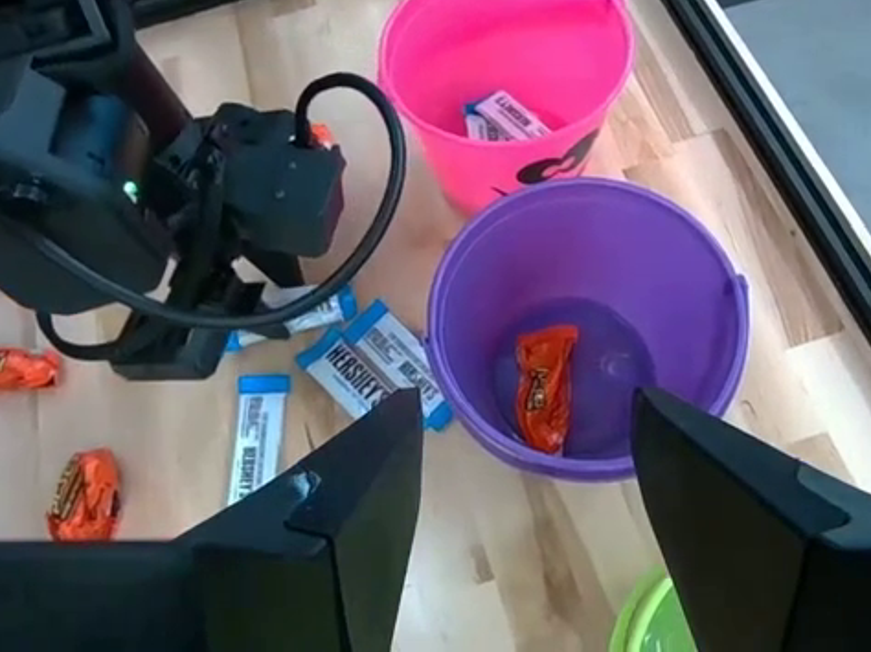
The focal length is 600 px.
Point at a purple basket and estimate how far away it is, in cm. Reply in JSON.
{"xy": [581, 254], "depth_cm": 35.4}
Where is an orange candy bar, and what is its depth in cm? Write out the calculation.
Position in the image: (544, 348)
Endpoints: (519, 389), (570, 389)
Size in pixels = 570 - 519 = 51 px
Actual size ≈ 3.1 cm
Distance = focal length * actual size / size in pixels = 600 * 3.1 / 51 = 36.5 cm
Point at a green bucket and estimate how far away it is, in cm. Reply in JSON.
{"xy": [649, 625], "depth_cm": 23.2}
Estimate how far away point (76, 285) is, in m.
0.218
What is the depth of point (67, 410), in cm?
40.0
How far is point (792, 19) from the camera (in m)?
1.560
